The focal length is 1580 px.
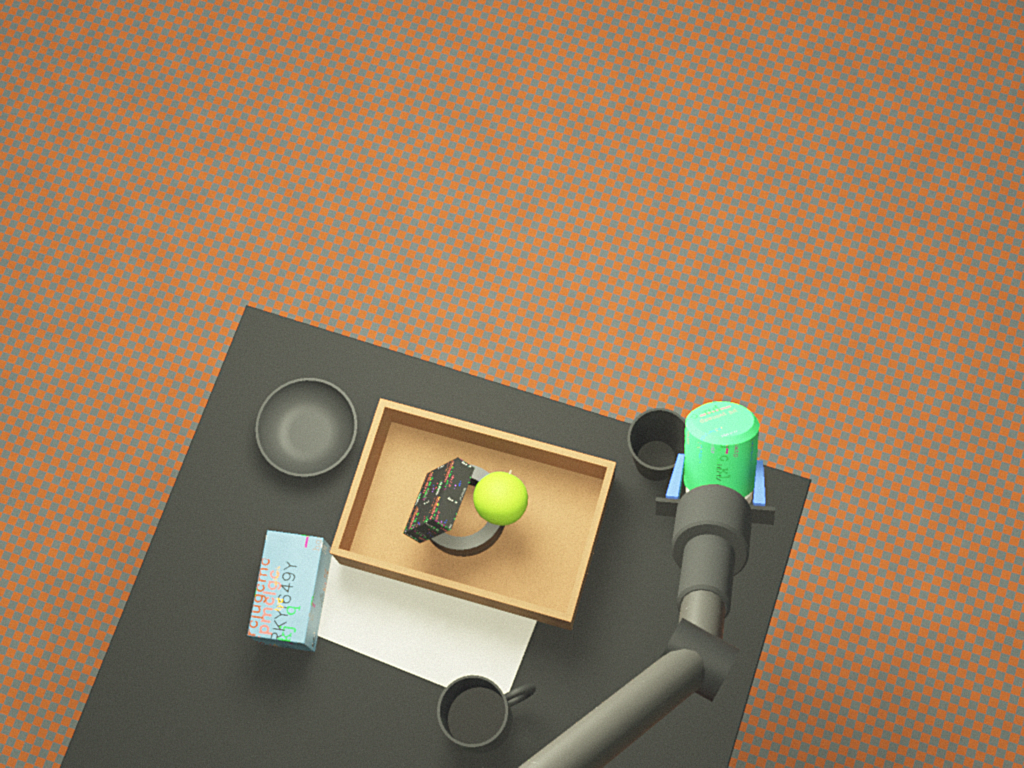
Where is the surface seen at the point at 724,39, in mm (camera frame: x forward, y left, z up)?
(2830, -380, 617)

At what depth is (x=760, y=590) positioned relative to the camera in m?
1.934

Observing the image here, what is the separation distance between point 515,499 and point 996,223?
124.3cm

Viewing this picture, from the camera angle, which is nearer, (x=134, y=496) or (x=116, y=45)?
(x=134, y=496)

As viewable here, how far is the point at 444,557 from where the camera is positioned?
1.961 m

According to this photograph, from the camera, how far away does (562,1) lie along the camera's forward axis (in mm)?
2868

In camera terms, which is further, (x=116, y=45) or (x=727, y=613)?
(x=116, y=45)

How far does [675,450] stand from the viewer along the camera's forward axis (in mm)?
1975

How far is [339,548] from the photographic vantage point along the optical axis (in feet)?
6.250

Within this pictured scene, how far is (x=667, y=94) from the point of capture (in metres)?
2.804

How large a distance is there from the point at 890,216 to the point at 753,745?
928 mm

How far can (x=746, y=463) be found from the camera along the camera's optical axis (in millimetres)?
1610

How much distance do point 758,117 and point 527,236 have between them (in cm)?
46.2

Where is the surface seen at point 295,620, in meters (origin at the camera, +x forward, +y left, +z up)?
(1.873, 0.256, -0.280)

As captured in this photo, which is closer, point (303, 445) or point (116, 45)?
point (303, 445)

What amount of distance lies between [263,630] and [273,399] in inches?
11.99

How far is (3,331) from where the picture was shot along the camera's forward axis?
2734mm
